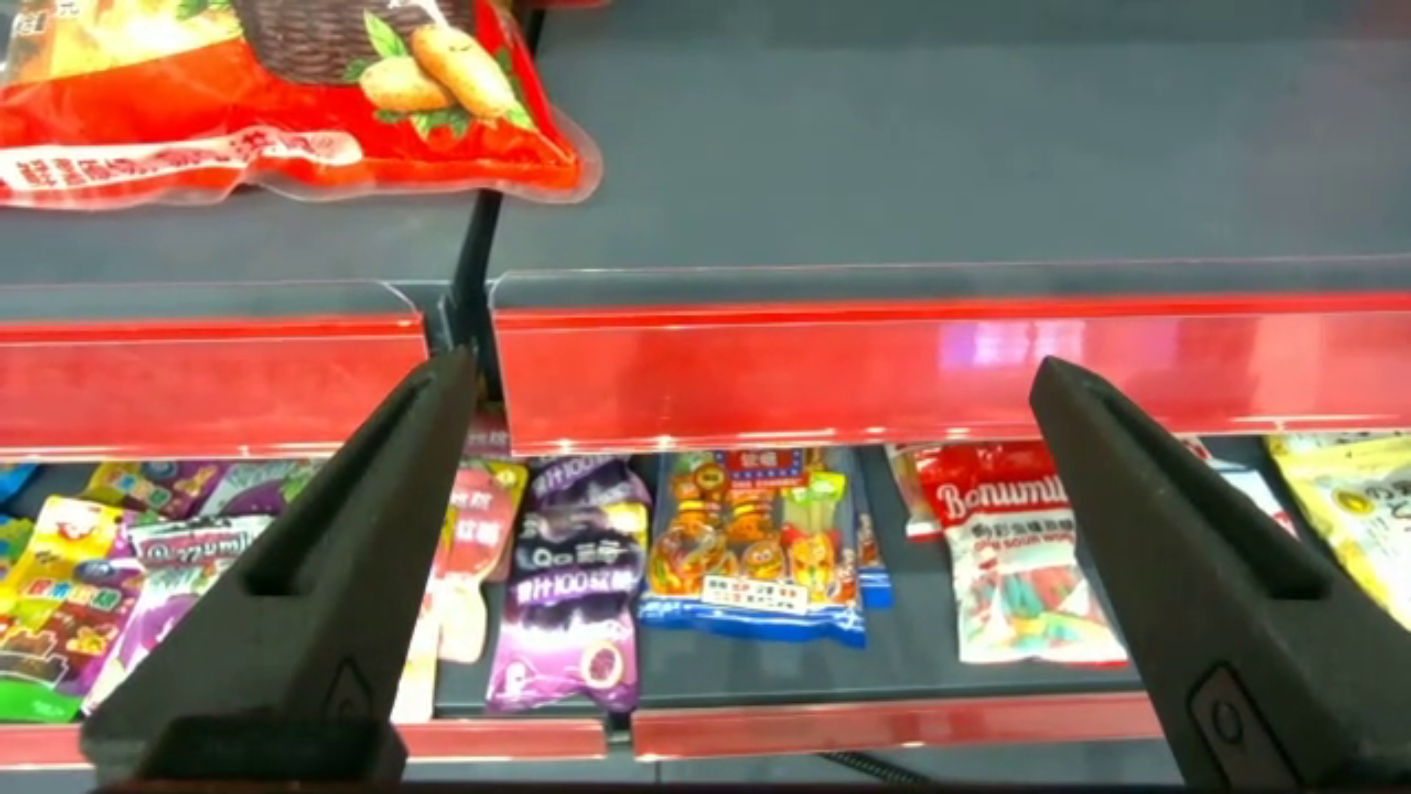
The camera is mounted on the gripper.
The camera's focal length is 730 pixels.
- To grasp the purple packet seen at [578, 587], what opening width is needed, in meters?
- 0.089 meters.
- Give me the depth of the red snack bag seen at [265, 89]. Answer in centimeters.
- 19.4 centimeters.
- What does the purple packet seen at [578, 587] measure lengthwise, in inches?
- 5.2 inches.
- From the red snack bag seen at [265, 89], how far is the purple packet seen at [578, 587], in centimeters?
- 37.6 centimeters.
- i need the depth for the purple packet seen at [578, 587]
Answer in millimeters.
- 504 millimeters.
